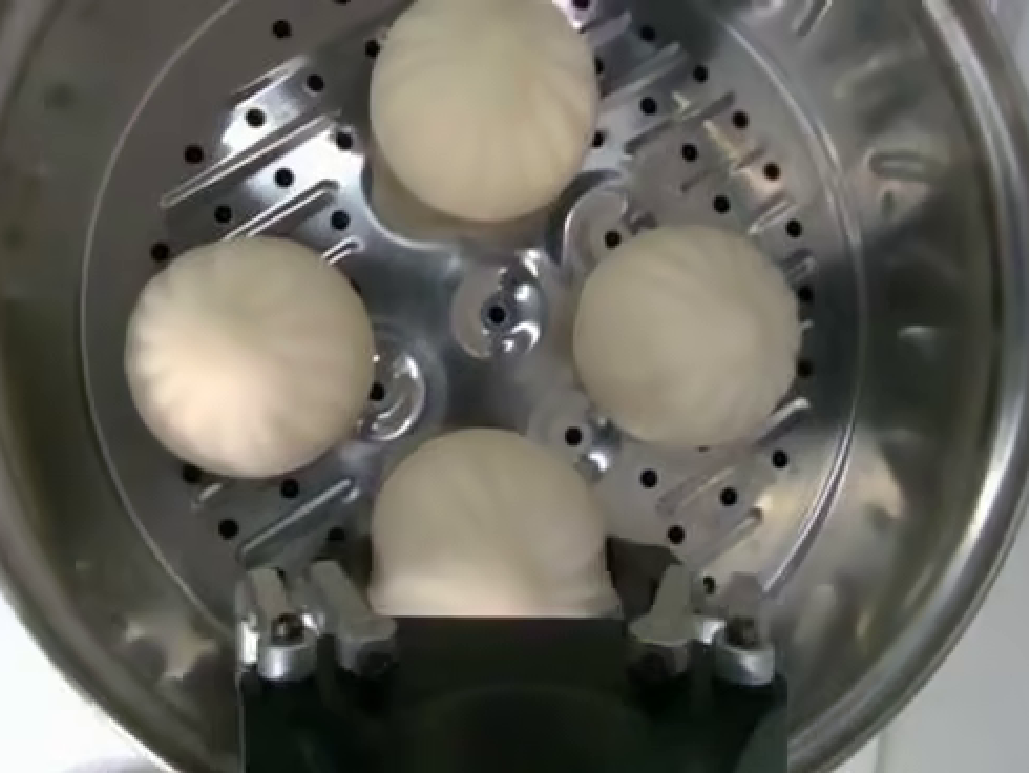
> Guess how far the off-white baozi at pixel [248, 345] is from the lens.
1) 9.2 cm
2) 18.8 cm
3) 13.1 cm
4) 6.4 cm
2
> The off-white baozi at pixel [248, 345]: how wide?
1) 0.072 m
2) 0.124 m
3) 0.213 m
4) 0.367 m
1
